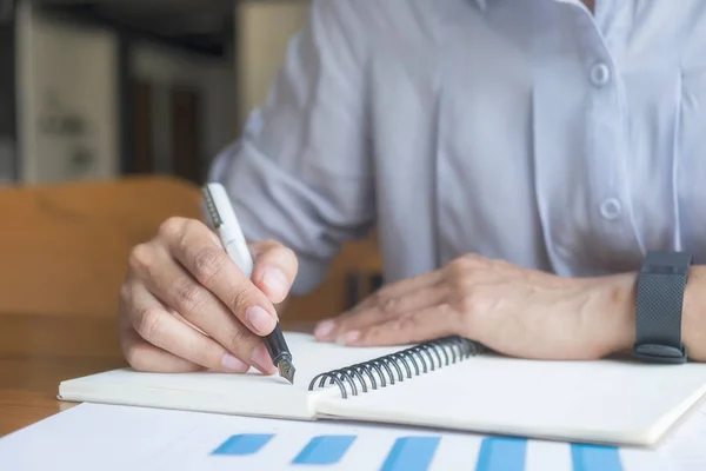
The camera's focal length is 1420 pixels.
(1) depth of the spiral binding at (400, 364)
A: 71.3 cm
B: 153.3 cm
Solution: A
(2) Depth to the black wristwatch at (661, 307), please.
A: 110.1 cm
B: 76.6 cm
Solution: B
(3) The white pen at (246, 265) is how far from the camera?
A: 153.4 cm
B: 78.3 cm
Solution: B
